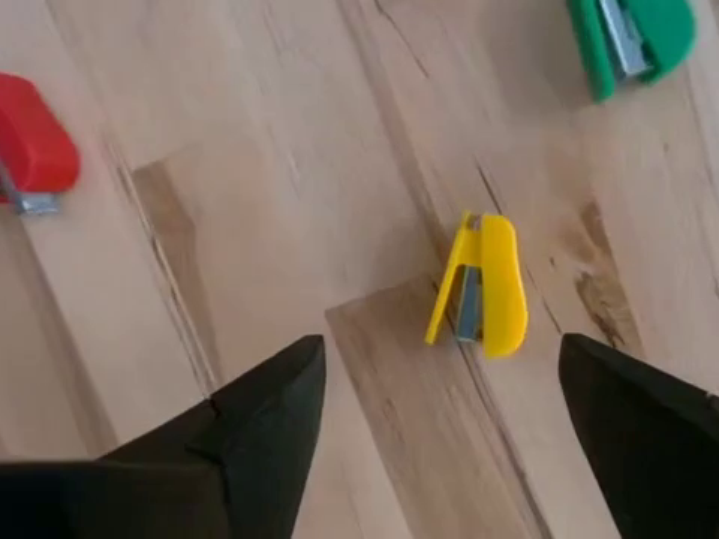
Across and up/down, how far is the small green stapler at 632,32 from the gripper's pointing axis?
right by 46 millimetres, up by 69 millimetres
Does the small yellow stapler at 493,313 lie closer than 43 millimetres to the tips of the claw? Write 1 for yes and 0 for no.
1
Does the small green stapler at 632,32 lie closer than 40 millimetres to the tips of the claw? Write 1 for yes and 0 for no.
0
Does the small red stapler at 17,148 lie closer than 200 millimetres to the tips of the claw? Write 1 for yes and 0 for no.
1
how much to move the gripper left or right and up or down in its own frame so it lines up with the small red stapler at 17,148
left by 128 millimetres, up by 39 millimetres
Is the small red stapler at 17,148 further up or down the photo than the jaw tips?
up
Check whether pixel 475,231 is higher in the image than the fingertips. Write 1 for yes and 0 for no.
1
